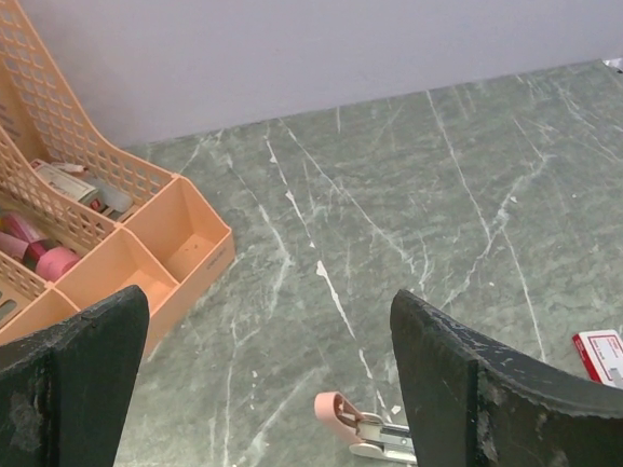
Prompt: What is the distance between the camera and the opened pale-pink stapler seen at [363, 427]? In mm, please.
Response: 374 millimetres or so.

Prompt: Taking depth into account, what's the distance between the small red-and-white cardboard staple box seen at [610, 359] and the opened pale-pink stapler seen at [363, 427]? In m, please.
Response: Around 0.237 metres.

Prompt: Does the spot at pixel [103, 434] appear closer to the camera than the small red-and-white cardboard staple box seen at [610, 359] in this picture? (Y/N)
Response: Y.

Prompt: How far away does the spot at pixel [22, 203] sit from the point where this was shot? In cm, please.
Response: I'd say 53.6 centimetres.

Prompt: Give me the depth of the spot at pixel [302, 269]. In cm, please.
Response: Depth: 50.5 centimetres.

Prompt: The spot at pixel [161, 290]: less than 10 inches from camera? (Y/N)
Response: N.

